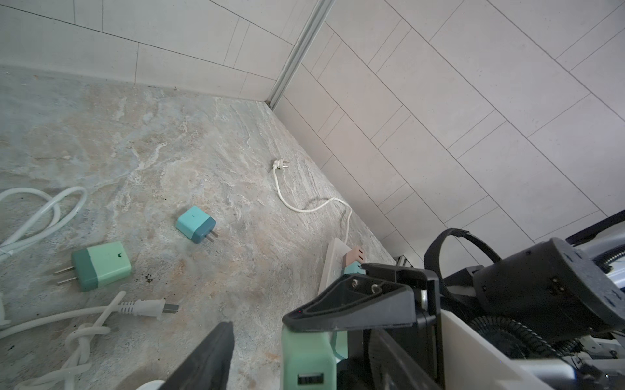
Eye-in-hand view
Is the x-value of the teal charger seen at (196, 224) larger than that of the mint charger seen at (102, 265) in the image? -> yes
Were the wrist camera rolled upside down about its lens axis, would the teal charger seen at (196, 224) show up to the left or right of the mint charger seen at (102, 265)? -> left
